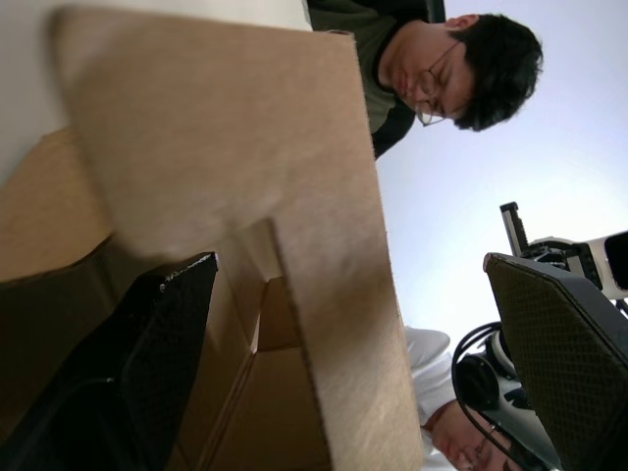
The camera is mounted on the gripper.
Depth of the cardboard panel at (293, 195) from the viewer? -> Around 8.8 cm
Need to know the nearer one: the spot at pixel (407, 34) or the spot at pixel (168, 267). -> The spot at pixel (168, 267)
what is distance between the spot at pixel (455, 24) and the cardboard panel at (293, 195) -> Around 90.4 cm
